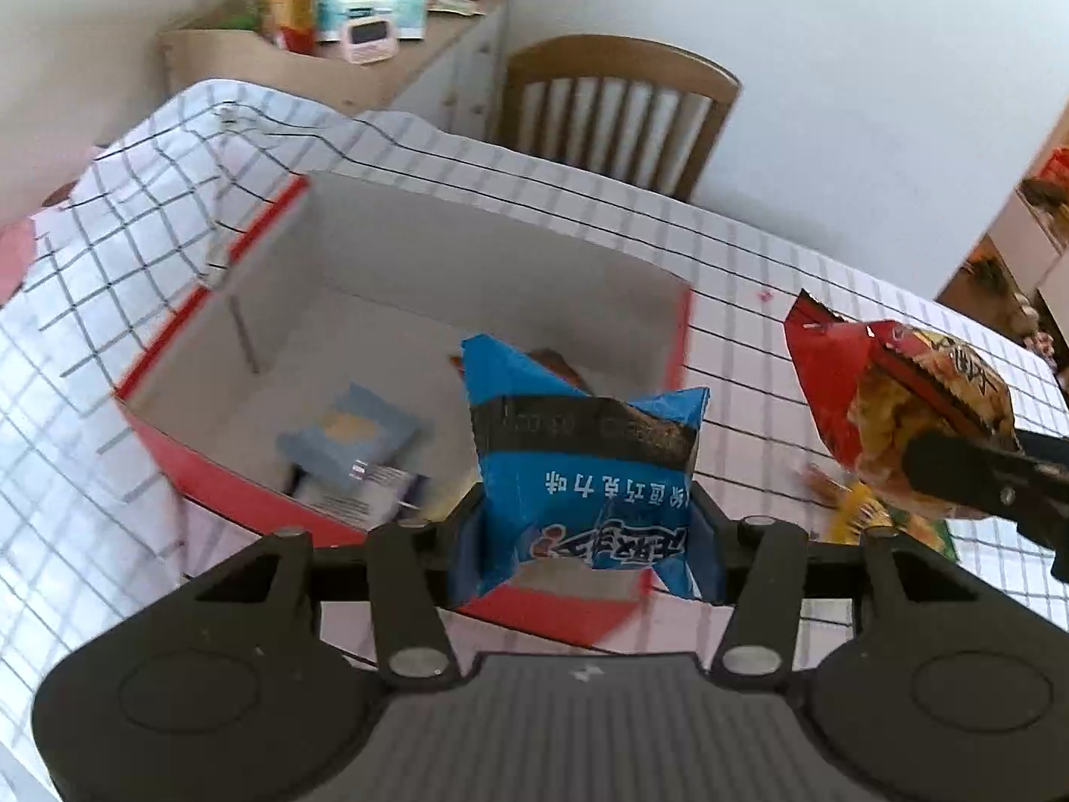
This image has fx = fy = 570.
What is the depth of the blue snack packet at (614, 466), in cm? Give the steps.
Real size ≈ 5.0 cm
Edges: (479, 463), (692, 468)
Apparent size = sqrt((692 - 479)^2 + (468 - 463)^2) = 213 px
Distance = focal length * real size / apparent size = 570 * 5.0 / 213 = 13.4 cm
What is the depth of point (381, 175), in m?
0.521
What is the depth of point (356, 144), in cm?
52.9
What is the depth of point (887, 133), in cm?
106.2
